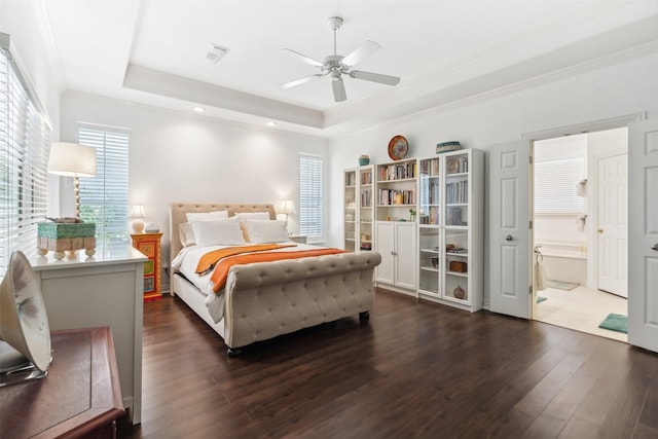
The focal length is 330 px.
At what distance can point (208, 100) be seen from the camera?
464 cm

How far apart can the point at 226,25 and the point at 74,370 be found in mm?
3116

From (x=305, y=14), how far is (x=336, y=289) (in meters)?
2.62

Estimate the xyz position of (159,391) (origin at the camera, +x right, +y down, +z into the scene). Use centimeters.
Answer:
(-114, 116, 226)

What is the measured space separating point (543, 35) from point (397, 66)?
1.47 metres

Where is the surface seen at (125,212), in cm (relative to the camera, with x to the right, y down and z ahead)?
(-281, -10, 462)

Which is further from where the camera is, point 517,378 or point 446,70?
point 446,70

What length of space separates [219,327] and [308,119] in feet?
12.6

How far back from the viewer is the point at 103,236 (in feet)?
14.5

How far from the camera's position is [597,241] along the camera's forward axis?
5.31 m

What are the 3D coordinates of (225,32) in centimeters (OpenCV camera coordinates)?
(-102, -184, 328)

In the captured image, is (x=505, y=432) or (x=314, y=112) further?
(x=314, y=112)

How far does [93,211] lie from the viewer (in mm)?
4375

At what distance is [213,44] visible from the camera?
3.51 metres

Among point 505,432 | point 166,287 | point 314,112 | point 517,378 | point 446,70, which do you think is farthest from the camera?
point 314,112

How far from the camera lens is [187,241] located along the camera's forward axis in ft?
15.5

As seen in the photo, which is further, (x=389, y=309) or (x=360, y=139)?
(x=360, y=139)

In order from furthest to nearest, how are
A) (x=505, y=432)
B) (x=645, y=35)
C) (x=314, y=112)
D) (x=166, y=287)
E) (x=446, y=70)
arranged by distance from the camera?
(x=314, y=112), (x=166, y=287), (x=446, y=70), (x=645, y=35), (x=505, y=432)

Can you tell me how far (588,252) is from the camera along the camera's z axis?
5449mm

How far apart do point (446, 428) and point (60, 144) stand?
3.35 meters

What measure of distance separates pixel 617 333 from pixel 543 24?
311 cm

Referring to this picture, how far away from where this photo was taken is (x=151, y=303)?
4.35 m

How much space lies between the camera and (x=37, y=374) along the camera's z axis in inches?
40.2
